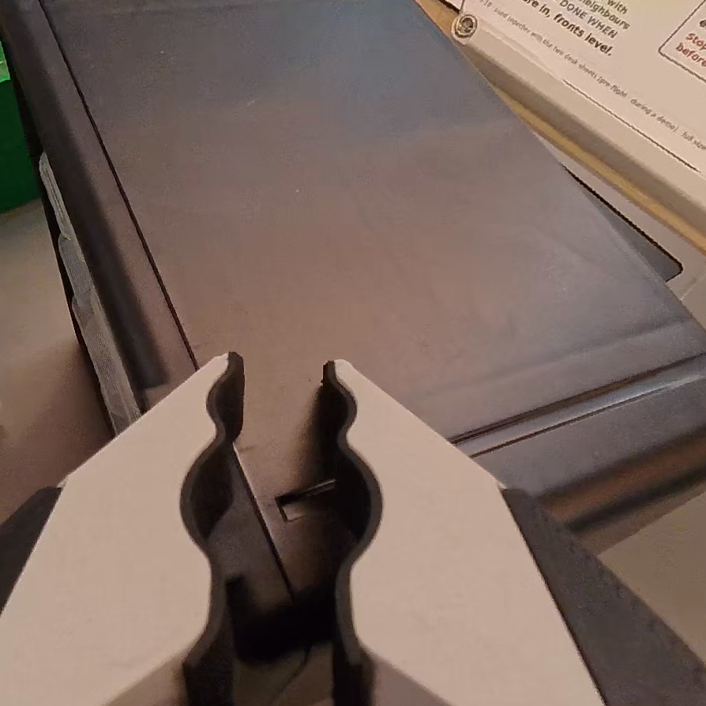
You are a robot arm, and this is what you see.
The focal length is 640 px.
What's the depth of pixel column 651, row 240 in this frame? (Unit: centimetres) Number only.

58.3

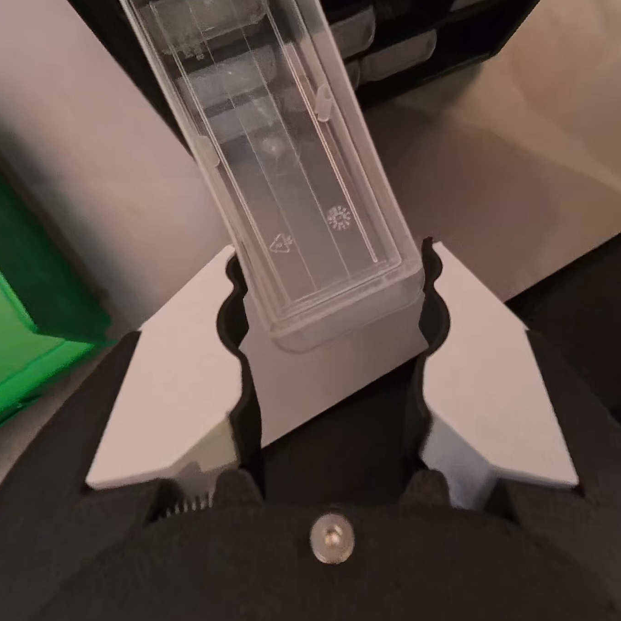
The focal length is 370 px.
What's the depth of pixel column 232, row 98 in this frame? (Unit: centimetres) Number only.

13.2

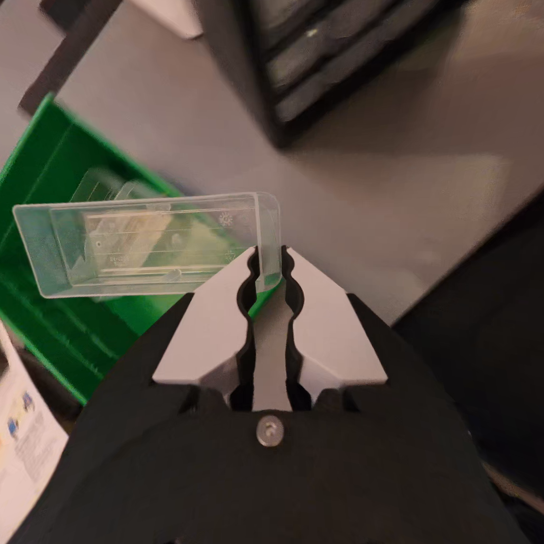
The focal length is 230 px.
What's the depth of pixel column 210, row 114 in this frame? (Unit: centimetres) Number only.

30.5

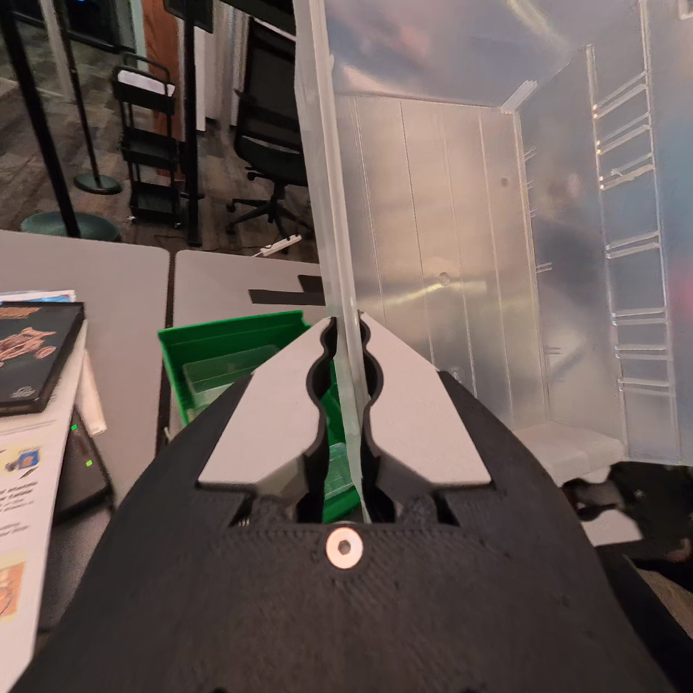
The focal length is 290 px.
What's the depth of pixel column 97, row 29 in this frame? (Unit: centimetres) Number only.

427.3

